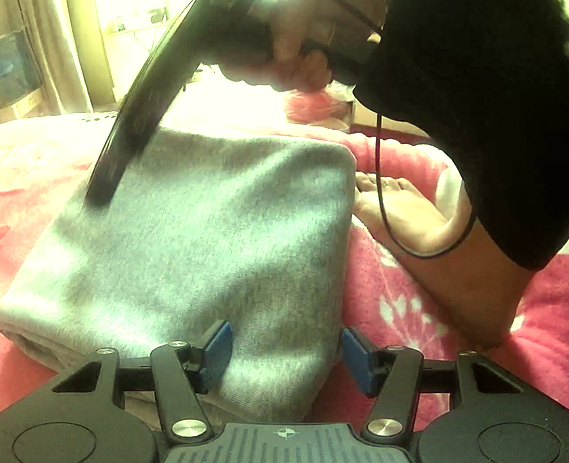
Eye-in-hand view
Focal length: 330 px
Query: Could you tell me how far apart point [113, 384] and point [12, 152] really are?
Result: 54.6 cm
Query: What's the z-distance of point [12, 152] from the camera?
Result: 39.5 cm
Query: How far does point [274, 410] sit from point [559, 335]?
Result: 25.3 cm
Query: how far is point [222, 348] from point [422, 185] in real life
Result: 29.0 cm
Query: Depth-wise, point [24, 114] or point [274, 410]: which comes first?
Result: Point [274, 410]
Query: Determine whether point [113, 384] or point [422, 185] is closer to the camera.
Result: Point [113, 384]
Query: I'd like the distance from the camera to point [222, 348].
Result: 12.5 cm
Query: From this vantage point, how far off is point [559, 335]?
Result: 19.9 cm
